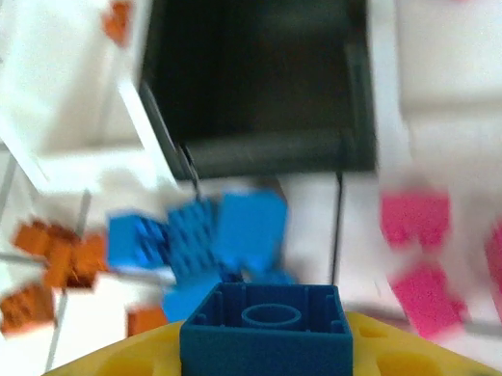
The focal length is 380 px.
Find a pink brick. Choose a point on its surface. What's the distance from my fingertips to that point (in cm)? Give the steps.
Where the fingertips would meet: pixel (264, 338), depth: about 9.3 cm
Pink brick: pixel (435, 311), depth: about 16.7 cm
Ahead = object depth - fingertip depth = 16.7 - 9.3 = 7.4 cm
Right of the fingertips: about 7.7 cm
Down from the fingertips: about 1.6 cm
Total distance = sqrt(ahead^2 + right^2 + down^2) = sqrt(7.4^2 + 7.7^2 + 1.6^2) = 10.8 cm
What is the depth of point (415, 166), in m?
0.22
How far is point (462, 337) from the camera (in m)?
0.19
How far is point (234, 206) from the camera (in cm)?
21.6
